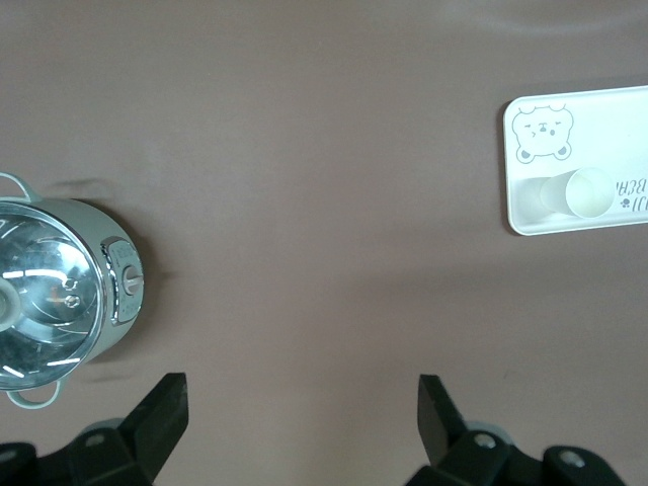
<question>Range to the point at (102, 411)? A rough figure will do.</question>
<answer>25 in.</answer>
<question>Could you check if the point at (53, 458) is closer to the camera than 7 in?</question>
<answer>Yes.</answer>
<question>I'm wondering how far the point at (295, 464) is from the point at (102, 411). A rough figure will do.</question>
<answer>13 in.</answer>
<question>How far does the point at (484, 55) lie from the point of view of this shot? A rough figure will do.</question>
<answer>24 in.</answer>
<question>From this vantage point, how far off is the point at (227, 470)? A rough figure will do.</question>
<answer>26 in.</answer>
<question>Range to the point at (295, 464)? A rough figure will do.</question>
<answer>26 in.</answer>
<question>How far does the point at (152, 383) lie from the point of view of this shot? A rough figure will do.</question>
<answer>25 in.</answer>
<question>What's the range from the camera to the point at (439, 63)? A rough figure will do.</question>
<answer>24 in.</answer>
